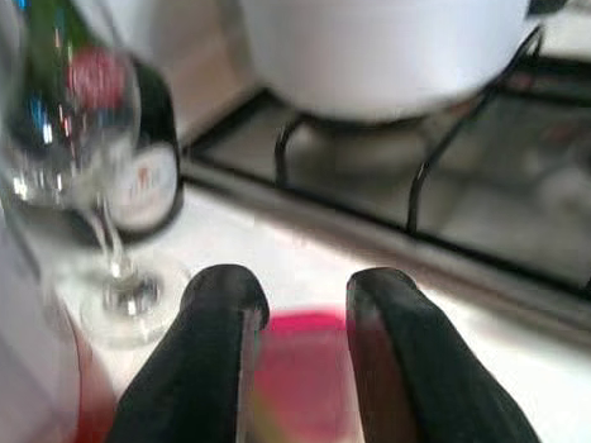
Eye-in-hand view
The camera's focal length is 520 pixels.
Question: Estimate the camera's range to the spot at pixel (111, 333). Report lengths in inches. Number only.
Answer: 11.2

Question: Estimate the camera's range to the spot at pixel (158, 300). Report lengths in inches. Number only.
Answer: 11.8

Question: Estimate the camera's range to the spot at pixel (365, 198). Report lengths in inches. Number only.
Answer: 13.5

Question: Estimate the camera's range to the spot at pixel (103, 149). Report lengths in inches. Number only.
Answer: 9.8

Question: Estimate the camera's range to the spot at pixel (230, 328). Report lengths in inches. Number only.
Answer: 2.9

